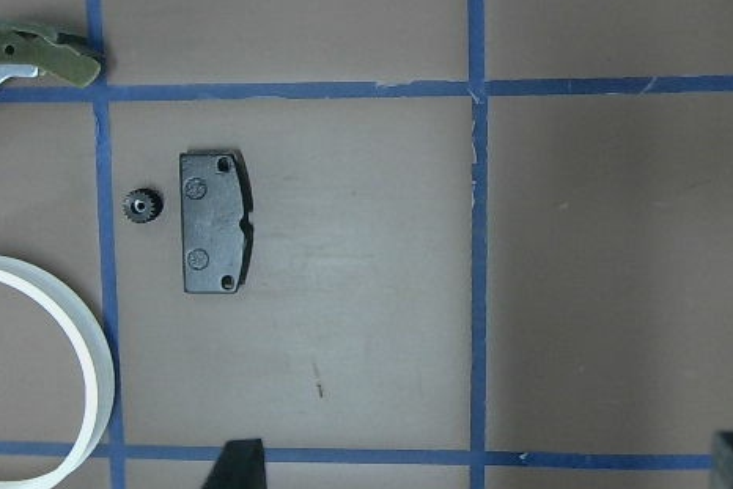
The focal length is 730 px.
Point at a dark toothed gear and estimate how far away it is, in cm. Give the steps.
Position in the image: (143, 203)
Edge pixels: (123, 205), (162, 205)
Apparent size = 162 - 123 = 39 px
Real size ≈ 2.4 cm
Depth = focal length * real size / apparent size = 730 * 2.4 / 39 = 44.9 cm
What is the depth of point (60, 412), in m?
0.488
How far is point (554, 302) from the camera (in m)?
0.460
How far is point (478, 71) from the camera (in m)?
0.447
